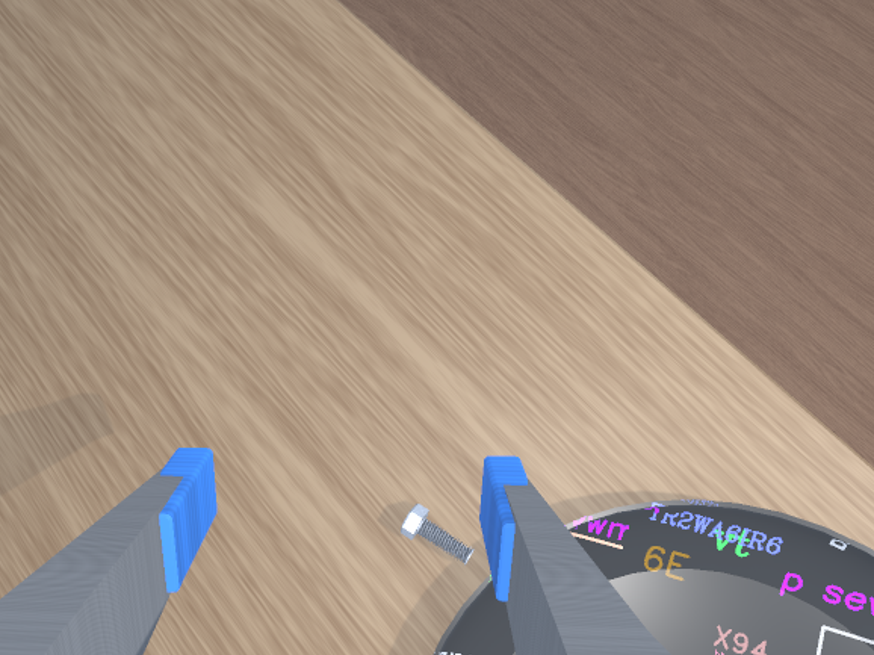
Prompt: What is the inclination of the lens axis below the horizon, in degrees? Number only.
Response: 75

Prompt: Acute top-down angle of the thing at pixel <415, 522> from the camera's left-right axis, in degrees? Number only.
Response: 30

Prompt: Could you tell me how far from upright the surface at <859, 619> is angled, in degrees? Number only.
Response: 69

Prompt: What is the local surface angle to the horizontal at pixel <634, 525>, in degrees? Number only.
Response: 33

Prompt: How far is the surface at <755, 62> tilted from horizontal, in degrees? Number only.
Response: 0

